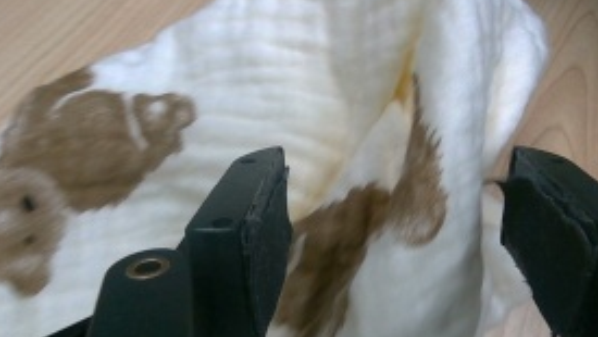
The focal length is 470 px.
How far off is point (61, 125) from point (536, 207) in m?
0.130

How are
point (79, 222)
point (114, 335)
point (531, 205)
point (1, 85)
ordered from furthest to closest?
point (1, 85)
point (79, 222)
point (531, 205)
point (114, 335)

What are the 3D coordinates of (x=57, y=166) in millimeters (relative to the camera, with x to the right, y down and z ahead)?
(-67, 0, 144)

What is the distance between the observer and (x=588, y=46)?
0.199m

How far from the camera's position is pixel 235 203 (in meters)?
0.082

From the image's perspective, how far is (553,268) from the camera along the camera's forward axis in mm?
75

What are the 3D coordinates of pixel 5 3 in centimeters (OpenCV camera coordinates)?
(-10.8, -6.1, 19.4)

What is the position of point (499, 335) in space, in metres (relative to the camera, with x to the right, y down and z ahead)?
(0.061, 0.051, 0.135)

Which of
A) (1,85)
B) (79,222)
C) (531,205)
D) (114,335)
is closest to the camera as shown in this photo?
(114,335)

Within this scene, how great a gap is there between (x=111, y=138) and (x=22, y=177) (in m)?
0.026

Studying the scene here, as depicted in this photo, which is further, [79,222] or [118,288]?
[79,222]

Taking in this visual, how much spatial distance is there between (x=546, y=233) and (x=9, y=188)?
140mm

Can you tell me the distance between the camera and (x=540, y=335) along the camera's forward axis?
13.5 centimetres

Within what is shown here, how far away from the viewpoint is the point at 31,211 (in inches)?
5.58

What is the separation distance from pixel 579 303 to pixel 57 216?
13.4 centimetres

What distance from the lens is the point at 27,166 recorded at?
0.144 m

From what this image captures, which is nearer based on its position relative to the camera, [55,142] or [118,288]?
[118,288]

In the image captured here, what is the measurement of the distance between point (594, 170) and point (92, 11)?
7.92 inches

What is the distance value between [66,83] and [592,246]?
5.80 inches

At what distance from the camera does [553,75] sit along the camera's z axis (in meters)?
0.189

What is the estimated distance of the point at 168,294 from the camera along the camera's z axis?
0.222ft

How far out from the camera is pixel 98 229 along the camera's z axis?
0.143m

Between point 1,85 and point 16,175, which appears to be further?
point 1,85
